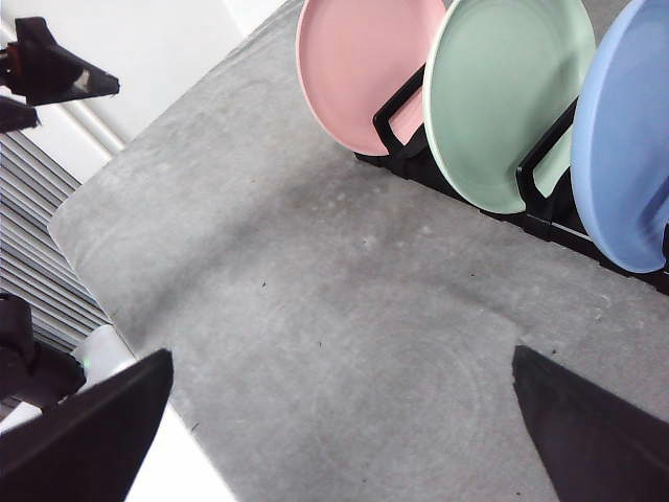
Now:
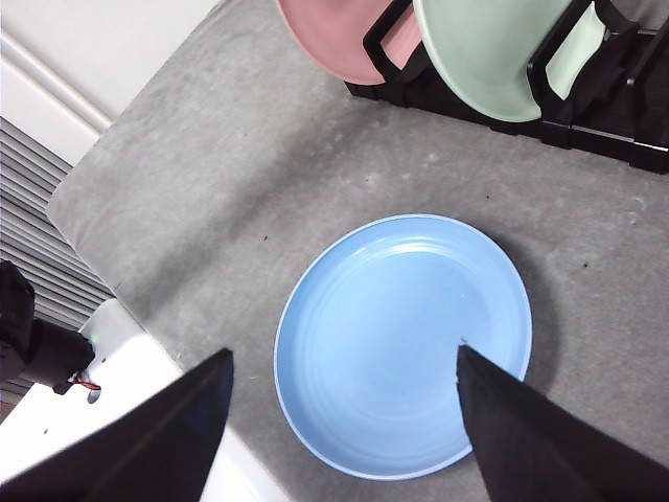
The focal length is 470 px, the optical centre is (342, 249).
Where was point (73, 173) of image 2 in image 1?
[79, 192]
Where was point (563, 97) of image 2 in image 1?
[546, 196]
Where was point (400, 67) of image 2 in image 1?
[404, 143]
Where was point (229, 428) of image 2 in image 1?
[213, 467]
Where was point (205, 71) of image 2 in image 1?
[219, 112]
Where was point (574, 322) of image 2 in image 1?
hidden
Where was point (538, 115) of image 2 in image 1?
[523, 209]
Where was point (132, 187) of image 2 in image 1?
[137, 216]
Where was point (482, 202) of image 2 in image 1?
[467, 279]
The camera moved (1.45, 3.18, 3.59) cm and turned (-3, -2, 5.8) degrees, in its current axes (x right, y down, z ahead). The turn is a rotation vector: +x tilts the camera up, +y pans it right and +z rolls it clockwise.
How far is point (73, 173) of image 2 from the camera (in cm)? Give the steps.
Match in image 1: (79, 192)
Lens distortion: small
Corrected for the turn = (79, 192) rotated by (3, 2, -5.8) degrees = (93, 194)
Parallax in y = 194 - 173 = 21 px
Pixels from centre = 194 - 249 = -55 px
Depth = (focal length × move down - pixels from centre × move ahead) / parallax = (470 × 3.18 - (-55) × 3.59) / 21 = (1494.6 - (-197.45)) / 21 = 1692.05 / 21 = 80.6 cm
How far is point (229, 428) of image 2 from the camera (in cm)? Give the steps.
Match in image 1: (213, 467)
Lens distortion: small
Corrected for the turn = (213, 467) rotated by (3, 2, -5.8) degrees = (254, 447)
Parallax in x = 254 - 229 = 25 px
Pixels from centre = 254 - 342 = -88 px
Depth = (focal length × move right - pixels from centre × move ahead) / parallax = (470 × 1.45 - (-88) × 3.59) / 25 = (681.5 - (-315.92)) / 25 = 997.42 / 25 = 39.9 cm
